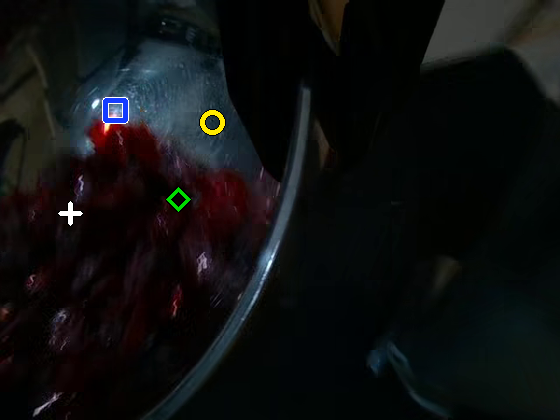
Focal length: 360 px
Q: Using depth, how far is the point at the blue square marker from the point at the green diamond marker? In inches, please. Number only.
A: 2.9
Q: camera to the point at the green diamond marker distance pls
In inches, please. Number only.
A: 6.2
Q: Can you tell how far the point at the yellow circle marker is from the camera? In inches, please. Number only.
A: 7.2
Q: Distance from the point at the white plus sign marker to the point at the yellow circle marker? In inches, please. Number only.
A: 3.2
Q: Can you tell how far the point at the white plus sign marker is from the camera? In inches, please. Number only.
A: 6.6
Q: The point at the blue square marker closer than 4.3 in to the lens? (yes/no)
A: No.
